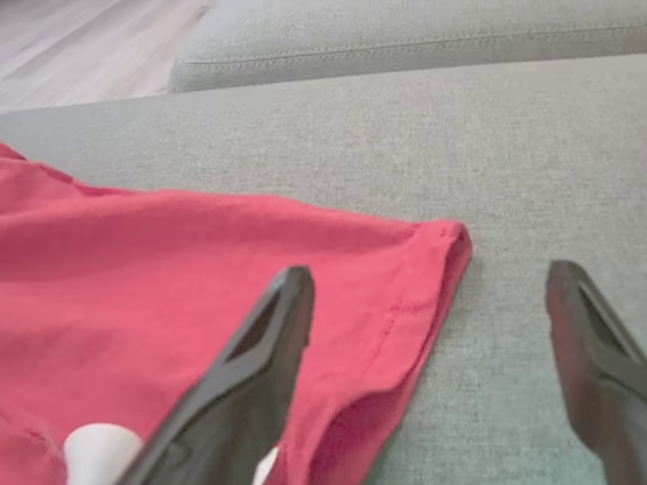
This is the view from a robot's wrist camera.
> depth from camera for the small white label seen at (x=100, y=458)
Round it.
roughly 15 centimeters
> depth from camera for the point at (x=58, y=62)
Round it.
roughly 178 centimeters
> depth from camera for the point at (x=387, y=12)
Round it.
roughly 54 centimeters
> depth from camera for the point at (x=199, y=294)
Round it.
roughly 21 centimeters
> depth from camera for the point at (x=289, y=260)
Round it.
roughly 21 centimeters
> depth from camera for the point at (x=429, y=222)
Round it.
roughly 21 centimeters
